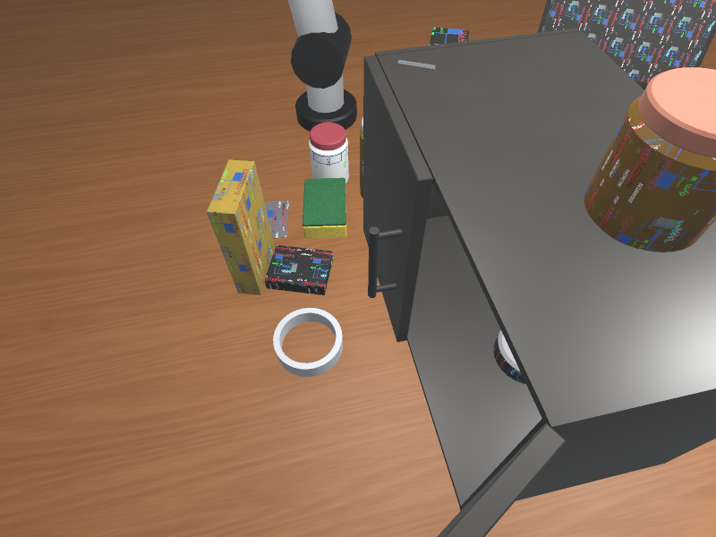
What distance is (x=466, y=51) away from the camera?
523 mm

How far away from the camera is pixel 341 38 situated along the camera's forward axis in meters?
0.805

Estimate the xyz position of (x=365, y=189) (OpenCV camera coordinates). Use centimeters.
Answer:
(1.1, -11.5, 66.3)

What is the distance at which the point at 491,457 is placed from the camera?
1.748 feet

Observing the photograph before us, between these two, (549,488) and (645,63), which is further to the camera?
(645,63)

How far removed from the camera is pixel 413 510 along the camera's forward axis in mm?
507

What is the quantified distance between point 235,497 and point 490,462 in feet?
0.966

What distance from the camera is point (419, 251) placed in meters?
0.474

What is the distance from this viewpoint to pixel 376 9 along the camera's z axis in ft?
4.086

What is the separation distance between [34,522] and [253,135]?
0.701m

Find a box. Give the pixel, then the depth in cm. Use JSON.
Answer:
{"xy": [299, 269], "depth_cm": 68.3}

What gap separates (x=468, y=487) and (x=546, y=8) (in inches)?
38.60

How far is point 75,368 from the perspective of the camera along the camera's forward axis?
0.613 meters

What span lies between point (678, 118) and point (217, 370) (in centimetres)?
55.6

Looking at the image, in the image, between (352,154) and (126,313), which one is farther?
(352,154)

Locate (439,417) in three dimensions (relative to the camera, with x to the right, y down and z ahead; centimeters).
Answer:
(10.1, 18.4, 56.2)

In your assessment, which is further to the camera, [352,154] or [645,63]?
[645,63]

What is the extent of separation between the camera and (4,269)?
0.715m

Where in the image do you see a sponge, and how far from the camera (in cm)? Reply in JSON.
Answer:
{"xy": [324, 208], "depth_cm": 73.9}
